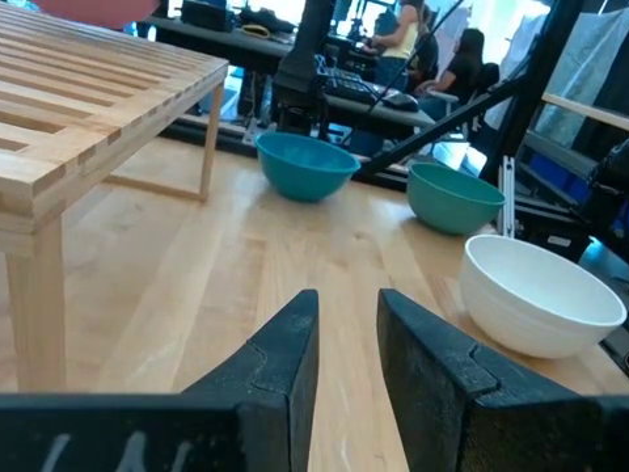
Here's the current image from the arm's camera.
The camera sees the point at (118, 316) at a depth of 319 millimeters.
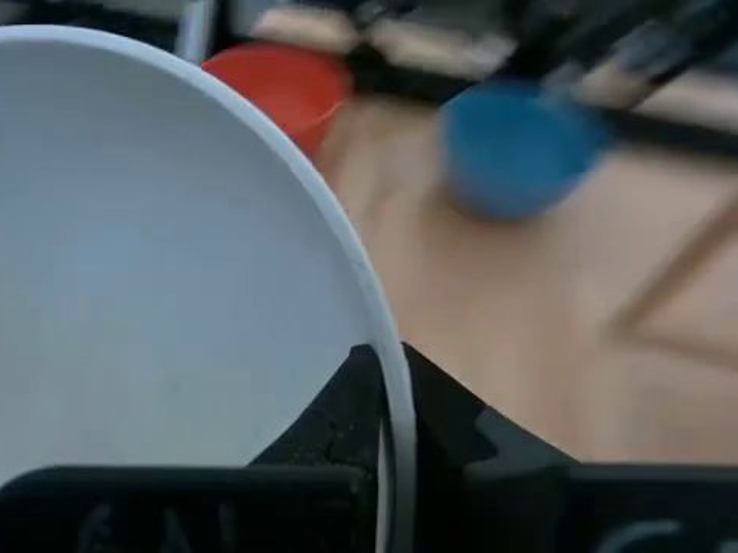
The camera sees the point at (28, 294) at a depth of 132 millimeters.
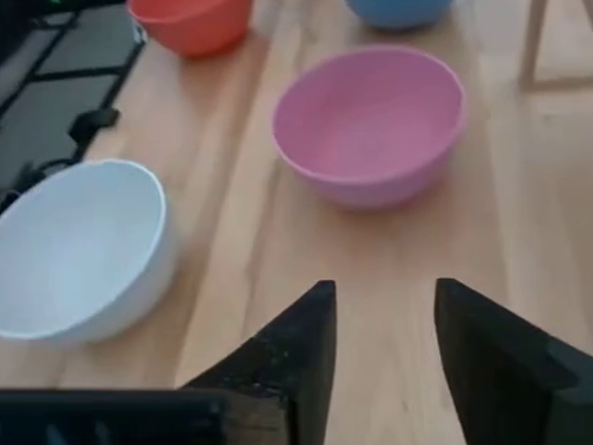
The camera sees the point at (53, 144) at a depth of 2071 millimeters.
